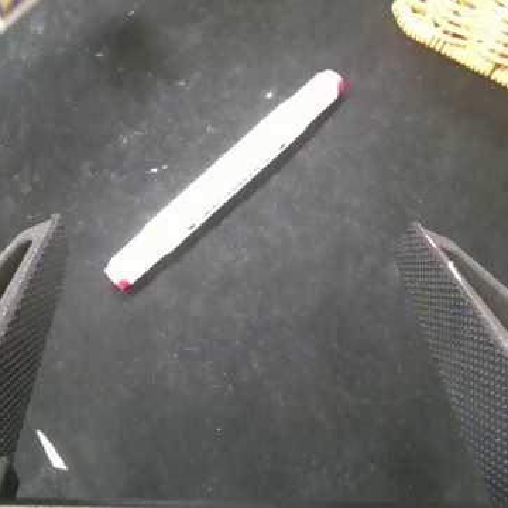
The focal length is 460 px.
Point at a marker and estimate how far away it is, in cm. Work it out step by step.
Position in the image: (284, 124)
Edge pixels: (112, 279), (339, 76)
Span in the image = √((339 - 112)² + (279 - 76)²) = 305 px
Real span ≈ 15.0 cm
Depth = focal length · real span / span in the image = 460 · 15.0 / 305 = 22.6 cm
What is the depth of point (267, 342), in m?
0.199
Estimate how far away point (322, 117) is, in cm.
23.3
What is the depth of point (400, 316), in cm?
19.0
